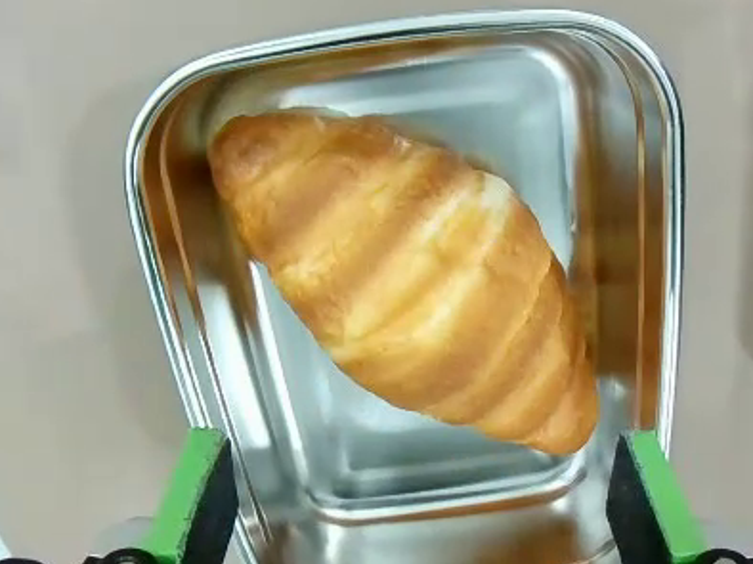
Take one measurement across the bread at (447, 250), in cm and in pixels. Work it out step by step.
True span ≈ 6.5 cm
Edge pixels: (323, 347), (516, 197)
Span in the image = sqrt((516 - 323)^2 + (347 - 197)^2) = 244 px
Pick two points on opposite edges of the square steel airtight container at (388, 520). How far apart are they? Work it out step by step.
True span ≈ 12.6 cm
Edge pixels: (170, 359), (677, 286)
Span in the image = sqrt((677 - 170)^2 + (359 - 286)^2) = 512 px
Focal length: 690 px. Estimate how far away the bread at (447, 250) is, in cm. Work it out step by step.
Depth = focal length * true span / span in the image = 690 * 6.5 / 244 = 18.4 cm
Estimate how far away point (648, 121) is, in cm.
15.7
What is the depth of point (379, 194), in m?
0.17
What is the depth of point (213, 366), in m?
0.18
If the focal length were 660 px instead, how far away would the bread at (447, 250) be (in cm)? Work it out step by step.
Depth = focal length * true span / span in the image = 660 * 6.5 / 244 = 17.6 cm
